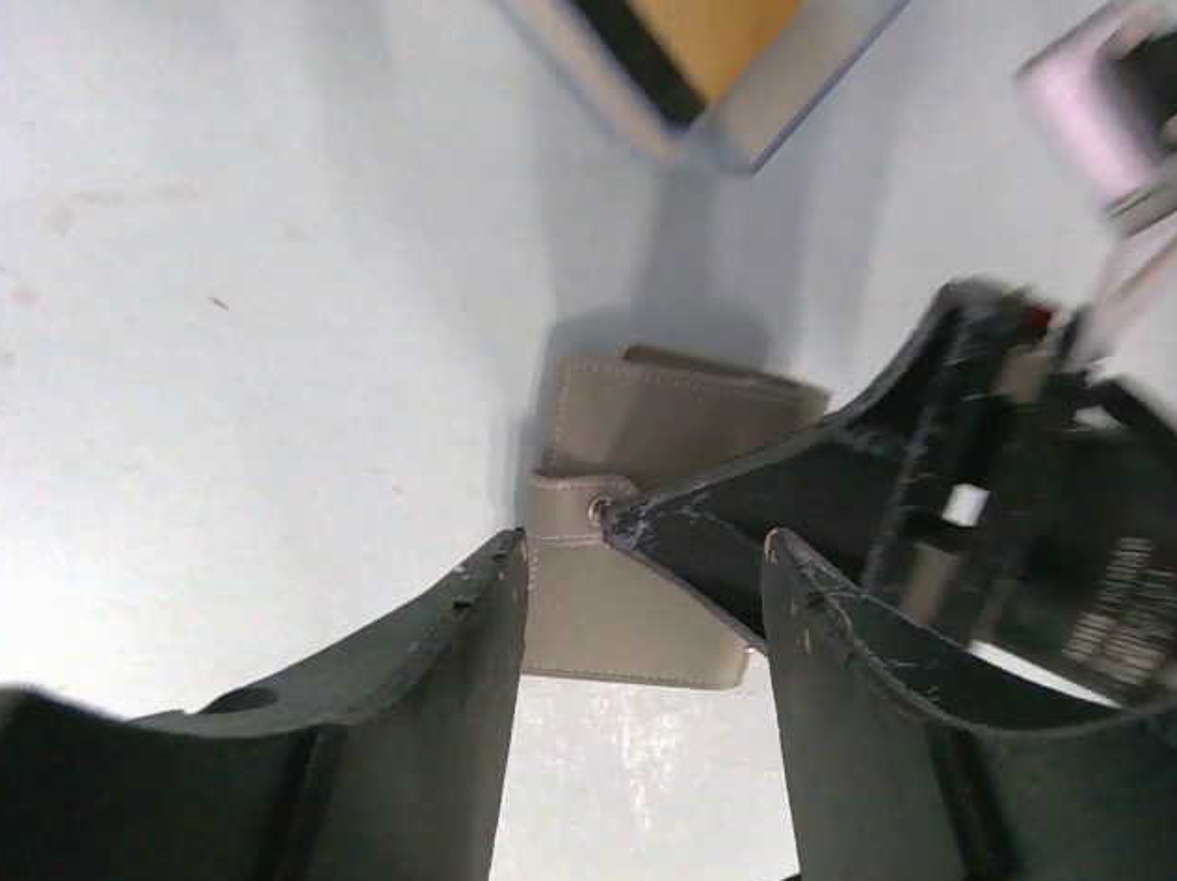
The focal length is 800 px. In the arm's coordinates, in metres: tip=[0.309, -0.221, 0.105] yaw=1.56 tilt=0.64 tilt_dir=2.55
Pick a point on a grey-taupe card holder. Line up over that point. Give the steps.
Grey-taupe card holder: pixel (664, 413)
Spot straight below the gripper: (520, 408)
Gap right in the image: about 0.045 m
Gap up in the image: about -0.007 m
Image right, in the arm's axes = (cos(yaw), sin(yaw)) = (cos(1.56), sin(1.56)) = (0.011, 1.000)
Image up, in the arm's axes = (-sin(yaw), cos(yaw)) = (-1.000, 0.011)
Move = gap right * image right + gap up * image up = 0.045 * (0.011, 1.000) + (-0.007) * (-1.000, 0.011) = (0.007, 0.045) m
Goal = tip + move = (0.309, -0.221) + (0.007, 0.045) = (0.316, -0.176) m
Length of the move = sqrt(0.007^2 + 0.045^2) = 0.046 m
Lined up already (within 0.02 m)? 0.046 >= 0.02, so no
